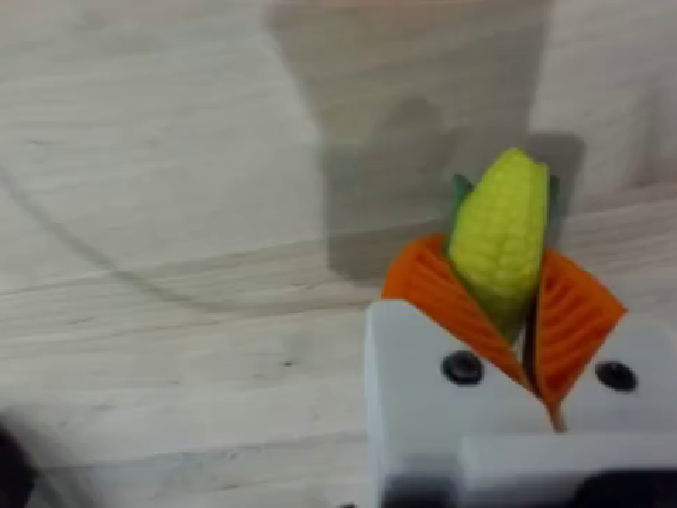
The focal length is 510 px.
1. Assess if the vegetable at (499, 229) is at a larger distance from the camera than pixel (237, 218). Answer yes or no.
No
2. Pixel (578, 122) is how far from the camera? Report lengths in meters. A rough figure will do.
0.21 m
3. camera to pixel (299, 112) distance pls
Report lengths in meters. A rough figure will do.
0.21 m
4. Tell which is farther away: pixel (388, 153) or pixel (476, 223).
Pixel (388, 153)
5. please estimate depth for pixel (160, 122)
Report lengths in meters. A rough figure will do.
0.21 m
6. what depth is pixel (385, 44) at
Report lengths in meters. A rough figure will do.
0.19 m
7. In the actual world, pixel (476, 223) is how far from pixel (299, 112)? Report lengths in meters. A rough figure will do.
0.08 m
